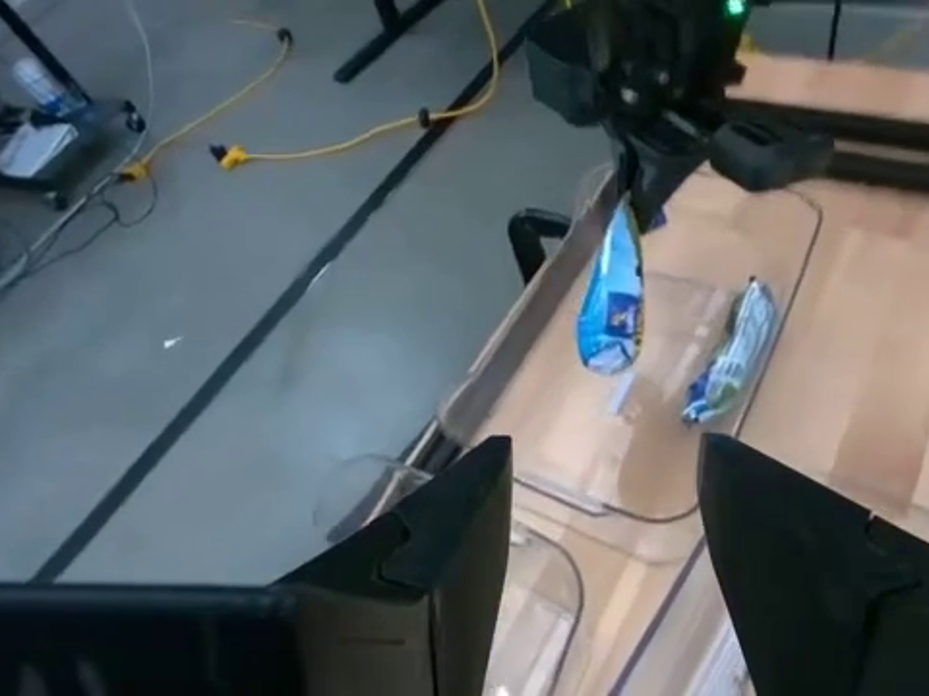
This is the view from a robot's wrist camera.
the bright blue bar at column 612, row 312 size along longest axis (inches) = 4
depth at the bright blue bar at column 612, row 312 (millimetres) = 336
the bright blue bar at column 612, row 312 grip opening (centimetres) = 3
